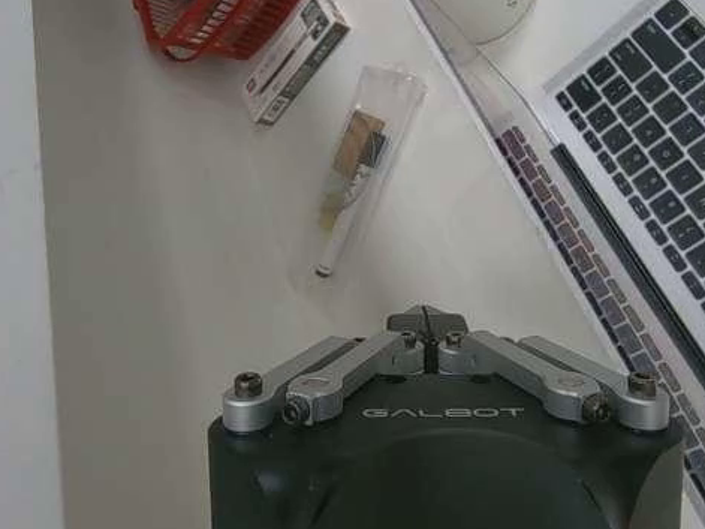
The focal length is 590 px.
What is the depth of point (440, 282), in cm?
47.7
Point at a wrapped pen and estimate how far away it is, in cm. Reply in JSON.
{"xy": [359, 162], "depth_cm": 53.9}
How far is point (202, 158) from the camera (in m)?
0.605
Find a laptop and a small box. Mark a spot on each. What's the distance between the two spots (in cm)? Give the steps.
Laptop: pixel (692, 271), depth ≈ 34.8 cm
Small box: pixel (298, 59), depth ≈ 61.5 cm
Offset in the image plane ≈ 33.3 cm
Depth offset = 61.5 - 34.8 = 26.7 cm
Straight-line distance = sqrt(offset in the image plane^2 + depth offset^2) = sqrt(33.3^2 + 26.7^2) = 42.7 cm
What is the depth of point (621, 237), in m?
0.379
